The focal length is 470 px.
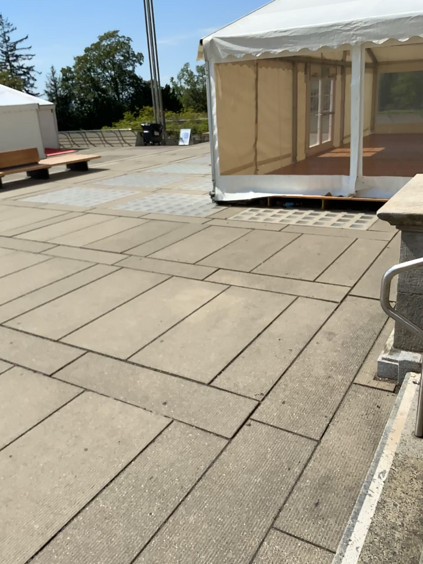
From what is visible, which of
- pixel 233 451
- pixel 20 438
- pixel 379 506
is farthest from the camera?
pixel 20 438

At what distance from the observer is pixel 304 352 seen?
3.53 m

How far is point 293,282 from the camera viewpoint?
480cm

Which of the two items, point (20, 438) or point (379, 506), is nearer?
point (379, 506)

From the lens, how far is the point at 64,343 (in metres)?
3.92

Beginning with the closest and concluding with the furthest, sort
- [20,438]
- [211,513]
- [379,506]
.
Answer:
[379,506] < [211,513] < [20,438]

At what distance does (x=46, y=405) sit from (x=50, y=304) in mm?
1780

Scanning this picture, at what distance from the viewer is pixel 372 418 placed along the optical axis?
2775mm

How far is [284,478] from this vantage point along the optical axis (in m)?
2.38

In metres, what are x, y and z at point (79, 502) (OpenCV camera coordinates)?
(-0.64, 1.11, 2.31)

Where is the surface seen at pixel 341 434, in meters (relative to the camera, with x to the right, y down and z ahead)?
(0.74, 0.89, 2.66)

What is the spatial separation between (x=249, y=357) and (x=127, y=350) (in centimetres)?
96

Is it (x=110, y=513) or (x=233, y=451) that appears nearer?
(x=110, y=513)

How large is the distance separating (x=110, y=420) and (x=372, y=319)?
2.31m

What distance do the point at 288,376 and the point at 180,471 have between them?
1086 mm

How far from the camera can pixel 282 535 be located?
81.2 inches

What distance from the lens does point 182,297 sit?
15.1 ft

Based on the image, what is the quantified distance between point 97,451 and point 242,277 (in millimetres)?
2706

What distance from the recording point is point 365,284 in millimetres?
4660

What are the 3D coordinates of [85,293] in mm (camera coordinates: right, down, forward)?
(-1296, 179, 4918)

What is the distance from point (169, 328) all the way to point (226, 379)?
939 millimetres

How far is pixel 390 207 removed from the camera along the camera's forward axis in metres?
2.74
